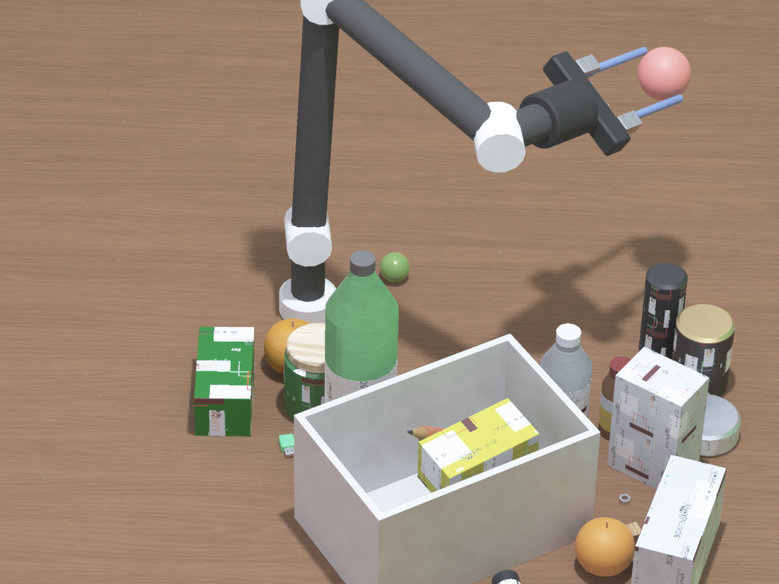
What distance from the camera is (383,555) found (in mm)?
3335

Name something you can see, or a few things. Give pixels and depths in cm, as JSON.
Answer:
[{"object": "box", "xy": [224, 382], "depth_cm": 362.2}, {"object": "ball", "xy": [663, 73], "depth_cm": 359.2}]

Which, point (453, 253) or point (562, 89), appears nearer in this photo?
point (562, 89)

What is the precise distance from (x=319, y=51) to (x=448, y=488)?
57.2 cm

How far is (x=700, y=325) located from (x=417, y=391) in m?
0.395

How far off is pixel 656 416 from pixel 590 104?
0.384 m

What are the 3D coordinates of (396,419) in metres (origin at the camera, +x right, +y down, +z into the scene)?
(0.009, 0.154, 3.511)

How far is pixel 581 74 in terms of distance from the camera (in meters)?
3.530

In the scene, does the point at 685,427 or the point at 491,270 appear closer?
the point at 685,427

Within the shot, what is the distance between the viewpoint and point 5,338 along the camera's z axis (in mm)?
3774

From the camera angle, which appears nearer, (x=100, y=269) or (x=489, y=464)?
(x=489, y=464)

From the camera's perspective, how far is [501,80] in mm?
4220

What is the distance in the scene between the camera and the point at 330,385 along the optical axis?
3.523 m

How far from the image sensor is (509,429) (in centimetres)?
344.5

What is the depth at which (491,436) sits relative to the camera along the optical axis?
3437 millimetres

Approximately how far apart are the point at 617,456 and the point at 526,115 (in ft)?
1.498

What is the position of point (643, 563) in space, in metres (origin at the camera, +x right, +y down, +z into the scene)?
(0.296, 0.316, 3.387)

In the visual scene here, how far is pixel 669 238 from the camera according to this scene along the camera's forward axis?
12.970 ft
